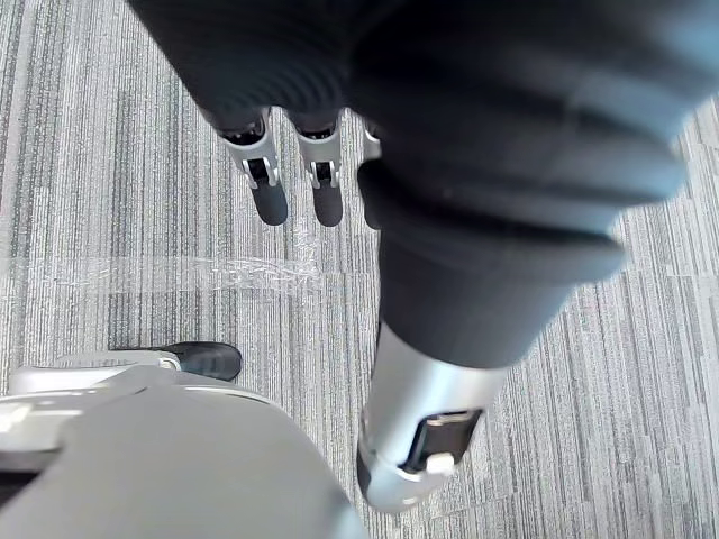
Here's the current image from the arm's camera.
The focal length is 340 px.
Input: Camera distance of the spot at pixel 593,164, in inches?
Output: 1.7 in
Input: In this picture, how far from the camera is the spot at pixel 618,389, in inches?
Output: 36.1 in
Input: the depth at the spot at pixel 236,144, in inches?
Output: 4.2 in
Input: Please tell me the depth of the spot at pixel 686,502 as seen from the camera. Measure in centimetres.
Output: 97.9 cm
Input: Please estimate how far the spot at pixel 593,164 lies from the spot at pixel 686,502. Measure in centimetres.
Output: 146.3 cm
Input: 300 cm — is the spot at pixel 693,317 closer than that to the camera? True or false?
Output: true
